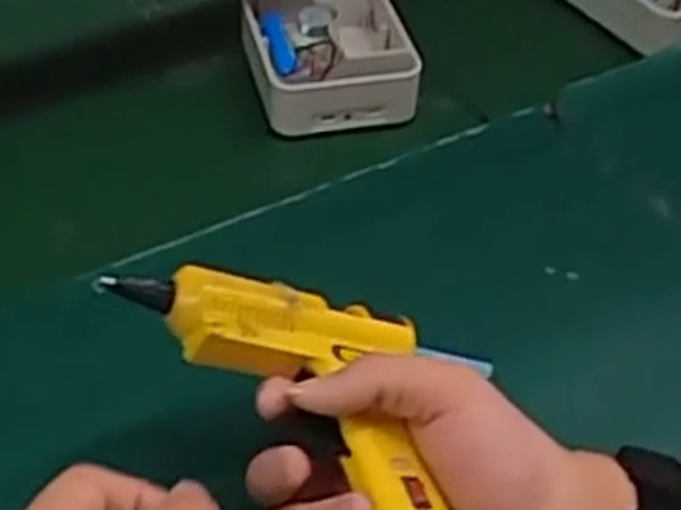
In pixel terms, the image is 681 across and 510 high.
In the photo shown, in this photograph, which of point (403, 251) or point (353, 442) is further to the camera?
point (403, 251)

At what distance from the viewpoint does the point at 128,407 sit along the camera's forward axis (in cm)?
53.8

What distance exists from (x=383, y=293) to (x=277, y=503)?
0.221m

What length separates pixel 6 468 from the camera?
1.756 ft

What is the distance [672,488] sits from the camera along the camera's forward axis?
18.03 inches

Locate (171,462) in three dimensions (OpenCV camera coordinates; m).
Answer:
(-0.078, 0.096, 0.525)

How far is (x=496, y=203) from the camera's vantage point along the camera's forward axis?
67.2cm

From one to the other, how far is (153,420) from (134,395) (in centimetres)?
1.7

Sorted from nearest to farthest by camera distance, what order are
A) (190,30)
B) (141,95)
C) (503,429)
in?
(503,429), (141,95), (190,30)

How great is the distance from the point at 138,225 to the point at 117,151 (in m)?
0.048

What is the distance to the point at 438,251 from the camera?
26.41 inches

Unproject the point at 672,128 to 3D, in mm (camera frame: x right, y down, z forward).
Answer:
(206, -79, 714)

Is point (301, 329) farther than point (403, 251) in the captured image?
No

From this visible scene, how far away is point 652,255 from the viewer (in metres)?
0.686

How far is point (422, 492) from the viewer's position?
44.9 centimetres

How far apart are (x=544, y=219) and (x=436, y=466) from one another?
257 millimetres

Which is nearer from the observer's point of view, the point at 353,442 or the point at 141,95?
the point at 353,442

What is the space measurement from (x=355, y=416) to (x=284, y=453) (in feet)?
0.109

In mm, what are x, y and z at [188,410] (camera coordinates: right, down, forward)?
(-71, 72, 526)

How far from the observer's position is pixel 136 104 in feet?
2.398

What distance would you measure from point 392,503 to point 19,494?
193 millimetres

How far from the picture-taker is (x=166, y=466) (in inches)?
20.69

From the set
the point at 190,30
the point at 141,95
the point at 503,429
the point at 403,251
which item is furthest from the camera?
the point at 190,30
